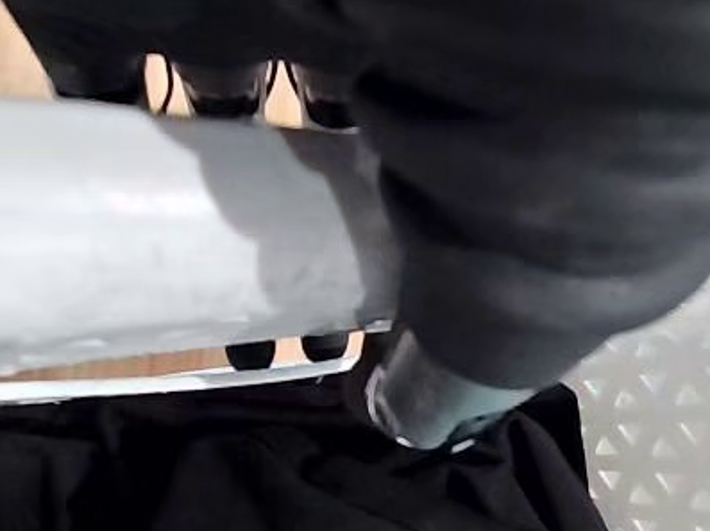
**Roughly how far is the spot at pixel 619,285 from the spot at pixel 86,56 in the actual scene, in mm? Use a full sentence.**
From the spot at pixel 619,285 to the spot at pixel 86,56 it is 65 millimetres.

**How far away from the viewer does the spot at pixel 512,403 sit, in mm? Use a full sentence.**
Measured from the camera, the spot at pixel 512,403 is 71 millimetres away.

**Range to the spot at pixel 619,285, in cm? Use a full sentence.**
Measured from the camera, the spot at pixel 619,285 is 5.5 centimetres away.

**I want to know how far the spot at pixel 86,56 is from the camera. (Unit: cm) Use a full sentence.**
The spot at pixel 86,56 has a depth from the camera of 6.7 centimetres.

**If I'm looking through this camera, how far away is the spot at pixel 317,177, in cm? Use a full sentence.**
The z-distance from the camera to the spot at pixel 317,177 is 6.6 centimetres.

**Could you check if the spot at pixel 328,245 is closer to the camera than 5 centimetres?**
no

